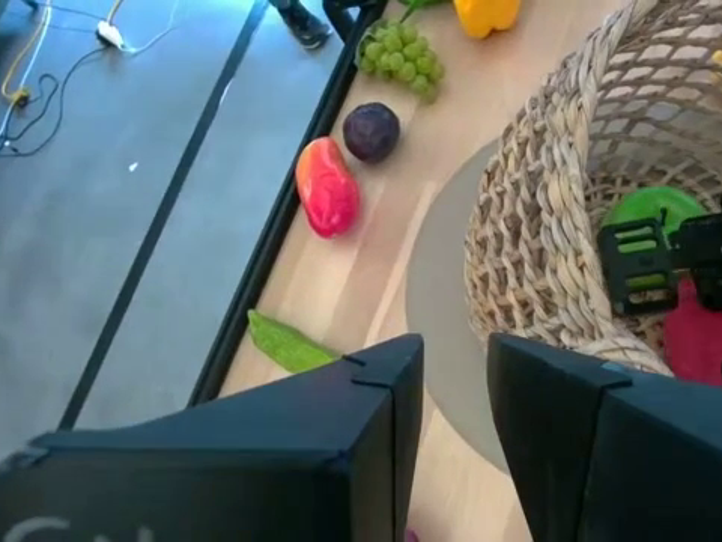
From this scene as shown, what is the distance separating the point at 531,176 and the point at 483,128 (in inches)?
11.03

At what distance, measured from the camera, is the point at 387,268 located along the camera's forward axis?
1.709 ft

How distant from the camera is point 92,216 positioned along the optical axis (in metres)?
2.105

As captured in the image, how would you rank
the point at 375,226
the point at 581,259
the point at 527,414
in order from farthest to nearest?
the point at 375,226 → the point at 581,259 → the point at 527,414

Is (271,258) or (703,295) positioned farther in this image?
(271,258)

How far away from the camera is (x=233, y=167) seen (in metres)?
1.848

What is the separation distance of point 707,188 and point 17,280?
98.41 inches

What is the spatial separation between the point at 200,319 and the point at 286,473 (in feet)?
5.780

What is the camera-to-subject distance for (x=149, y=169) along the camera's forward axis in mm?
2041

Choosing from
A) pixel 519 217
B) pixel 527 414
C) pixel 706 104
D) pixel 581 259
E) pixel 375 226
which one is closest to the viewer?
pixel 527 414

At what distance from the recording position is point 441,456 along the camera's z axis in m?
0.434

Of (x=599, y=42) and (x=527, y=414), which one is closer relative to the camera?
(x=527, y=414)

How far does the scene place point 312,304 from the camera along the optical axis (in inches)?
21.51

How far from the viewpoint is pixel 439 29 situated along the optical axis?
0.596 m

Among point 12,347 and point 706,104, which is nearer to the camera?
point 706,104

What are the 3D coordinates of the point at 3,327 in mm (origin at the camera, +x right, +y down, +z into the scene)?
(-1456, 232, 2138)

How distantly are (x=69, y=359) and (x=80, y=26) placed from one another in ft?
5.626

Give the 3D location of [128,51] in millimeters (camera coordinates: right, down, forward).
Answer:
(-1067, -1013, 2362)

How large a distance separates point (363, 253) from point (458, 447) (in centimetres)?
22.6

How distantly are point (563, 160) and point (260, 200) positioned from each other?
5.215ft

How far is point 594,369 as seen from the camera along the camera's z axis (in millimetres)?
67

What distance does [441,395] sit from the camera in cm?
45.0

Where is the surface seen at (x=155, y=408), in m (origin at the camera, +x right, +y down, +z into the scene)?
(-0.676, 0.458, 1.684)
